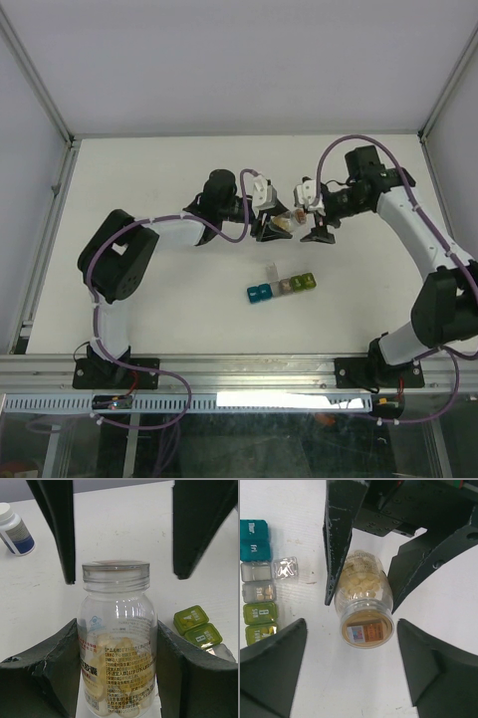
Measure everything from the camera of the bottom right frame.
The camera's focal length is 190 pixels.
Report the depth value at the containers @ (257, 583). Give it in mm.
Approximately 263 mm.
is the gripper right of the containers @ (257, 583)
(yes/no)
Yes.
